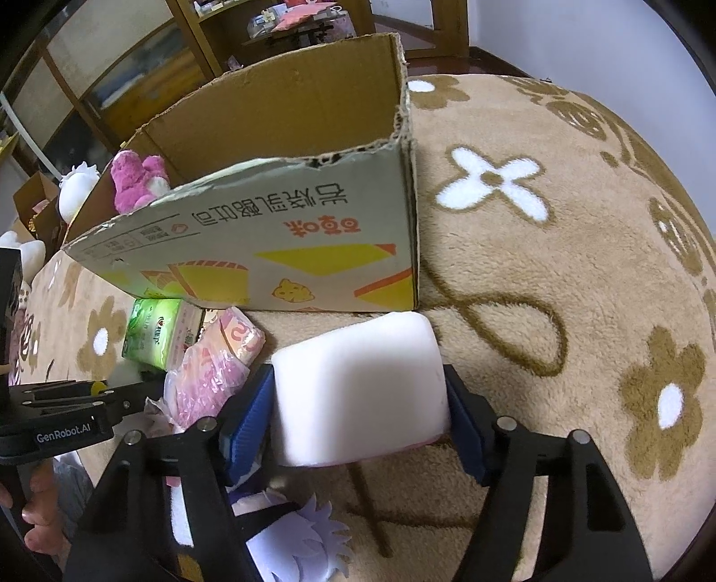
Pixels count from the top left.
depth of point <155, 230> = 0.090 meters
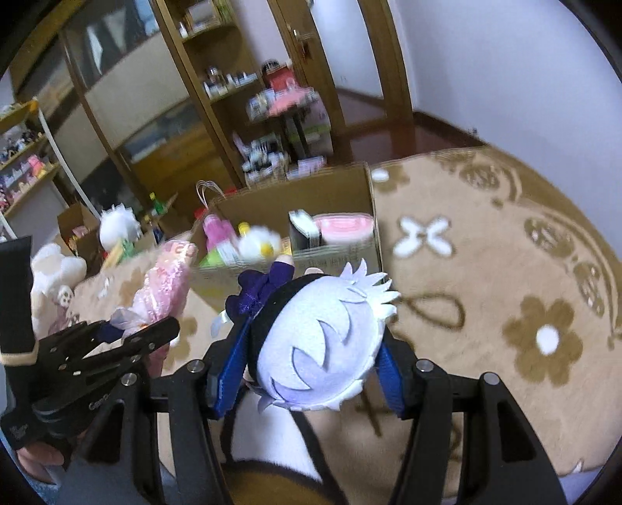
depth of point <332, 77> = 1.518 meters
